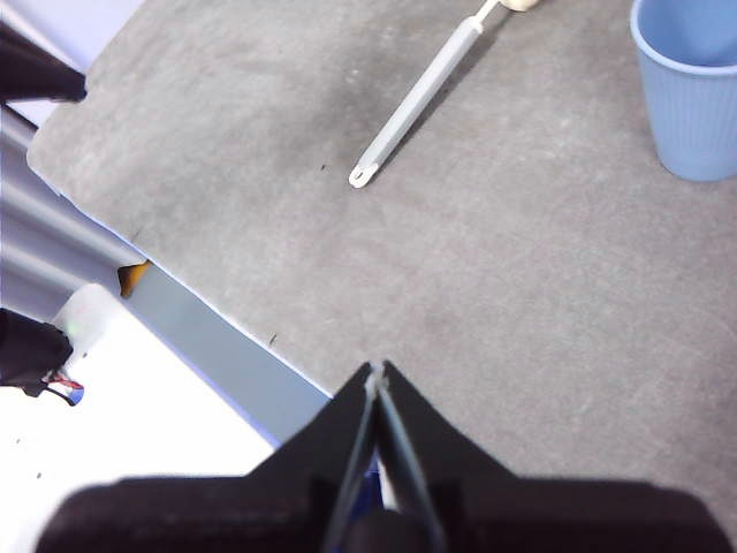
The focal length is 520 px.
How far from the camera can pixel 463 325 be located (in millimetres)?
342

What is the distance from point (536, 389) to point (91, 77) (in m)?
0.712

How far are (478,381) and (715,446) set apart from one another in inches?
4.91

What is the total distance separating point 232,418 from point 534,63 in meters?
0.357

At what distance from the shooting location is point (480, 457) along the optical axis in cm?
8.6

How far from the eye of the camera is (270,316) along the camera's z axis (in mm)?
410

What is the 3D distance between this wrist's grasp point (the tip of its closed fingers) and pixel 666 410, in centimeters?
21.2

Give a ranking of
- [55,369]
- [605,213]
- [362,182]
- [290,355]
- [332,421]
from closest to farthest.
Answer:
1. [332,421]
2. [605,213]
3. [290,355]
4. [362,182]
5. [55,369]

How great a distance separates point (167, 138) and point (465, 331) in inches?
16.23

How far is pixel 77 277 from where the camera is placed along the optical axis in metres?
1.540

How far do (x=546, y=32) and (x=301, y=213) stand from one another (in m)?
0.245

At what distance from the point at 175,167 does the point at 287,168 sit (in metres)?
0.146

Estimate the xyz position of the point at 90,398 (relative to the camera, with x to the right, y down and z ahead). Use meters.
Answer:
(-0.246, 0.106, 0.447)

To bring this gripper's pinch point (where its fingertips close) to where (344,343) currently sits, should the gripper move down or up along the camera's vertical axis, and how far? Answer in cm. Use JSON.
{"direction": "down", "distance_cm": 2.4}

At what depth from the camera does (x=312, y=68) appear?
51.9 cm

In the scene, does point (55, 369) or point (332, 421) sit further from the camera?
point (55, 369)

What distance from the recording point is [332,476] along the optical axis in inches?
3.10

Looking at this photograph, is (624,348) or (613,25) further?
(613,25)

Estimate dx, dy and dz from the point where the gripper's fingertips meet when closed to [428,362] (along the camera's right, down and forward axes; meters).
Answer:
(0.034, 0.032, 0.207)

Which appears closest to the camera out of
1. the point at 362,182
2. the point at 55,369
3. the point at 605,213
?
the point at 605,213

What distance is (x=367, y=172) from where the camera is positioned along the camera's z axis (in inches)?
16.45

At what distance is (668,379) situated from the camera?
28.0 cm

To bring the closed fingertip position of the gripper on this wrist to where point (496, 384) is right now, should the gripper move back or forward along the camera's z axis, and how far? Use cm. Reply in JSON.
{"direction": "forward", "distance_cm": 18.3}

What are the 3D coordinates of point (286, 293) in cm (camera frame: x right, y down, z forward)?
(-7.3, 1.5, 41.3)

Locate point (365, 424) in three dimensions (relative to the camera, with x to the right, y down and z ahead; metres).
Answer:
(-0.002, 0.030, 0.105)

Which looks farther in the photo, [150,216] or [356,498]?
[150,216]

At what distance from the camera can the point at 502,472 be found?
3.16 inches
